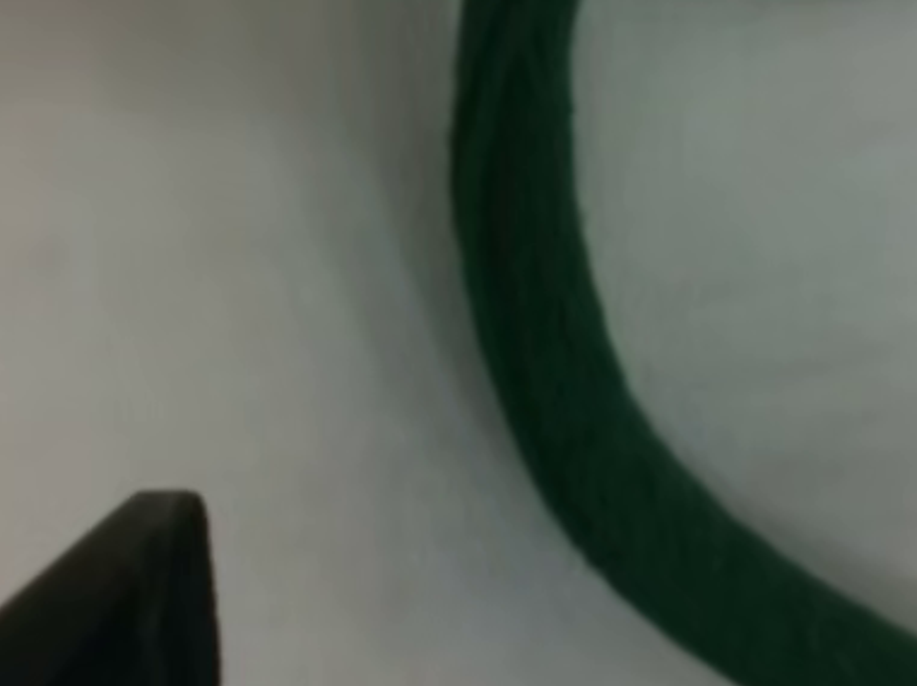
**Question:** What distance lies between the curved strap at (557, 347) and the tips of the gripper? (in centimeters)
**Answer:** 6.7 cm

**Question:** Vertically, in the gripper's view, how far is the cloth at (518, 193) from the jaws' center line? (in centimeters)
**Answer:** up: 1.0 cm

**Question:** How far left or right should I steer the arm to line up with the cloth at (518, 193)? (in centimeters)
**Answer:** left: 0.9 cm

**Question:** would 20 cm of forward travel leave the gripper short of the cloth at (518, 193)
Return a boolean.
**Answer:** false

